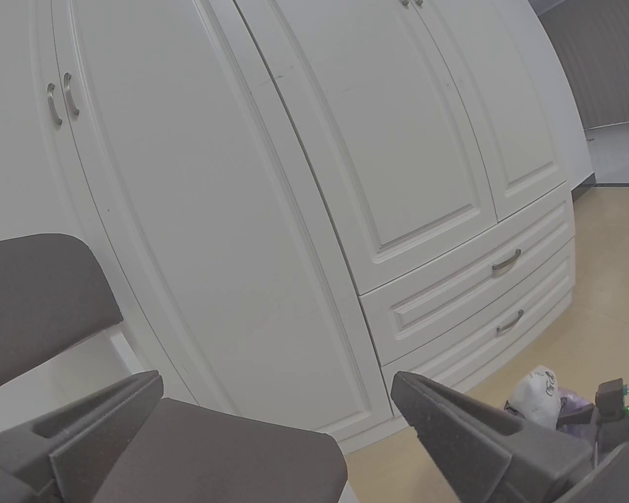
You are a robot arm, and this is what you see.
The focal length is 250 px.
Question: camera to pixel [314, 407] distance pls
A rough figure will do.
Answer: Roughly 52 cm

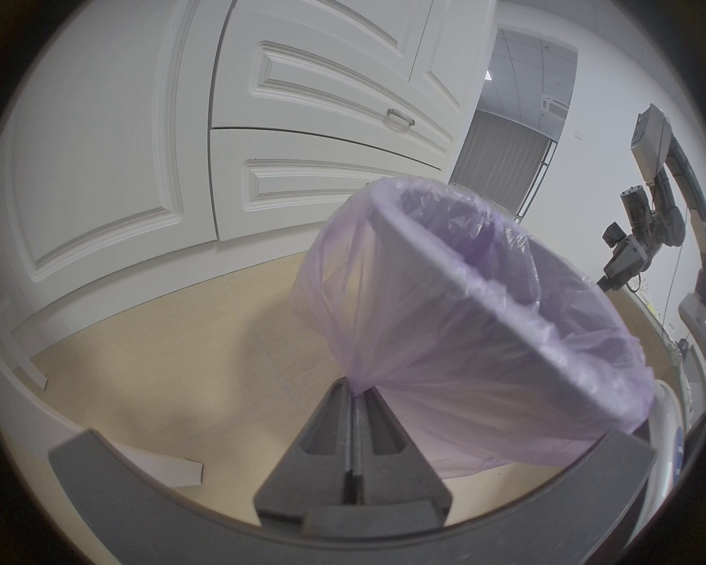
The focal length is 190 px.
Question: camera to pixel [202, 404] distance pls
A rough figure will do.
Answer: Roughly 17 cm

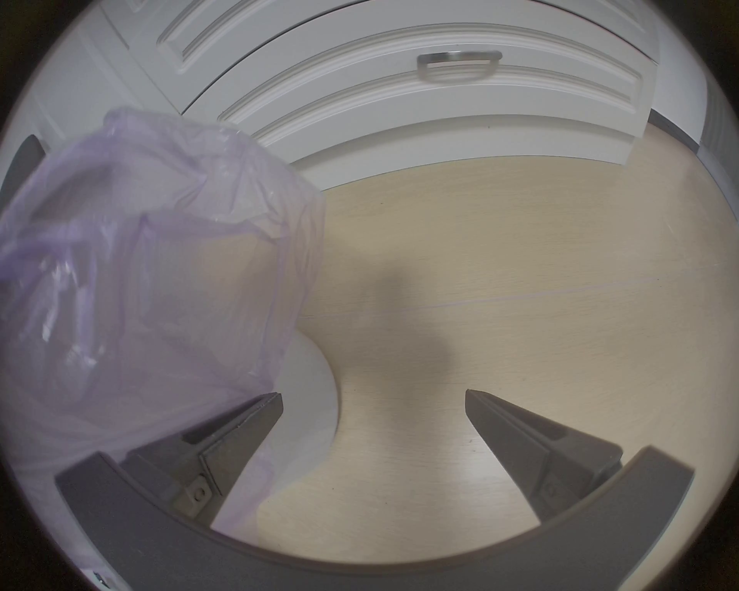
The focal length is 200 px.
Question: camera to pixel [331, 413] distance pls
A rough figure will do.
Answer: Roughly 18 cm

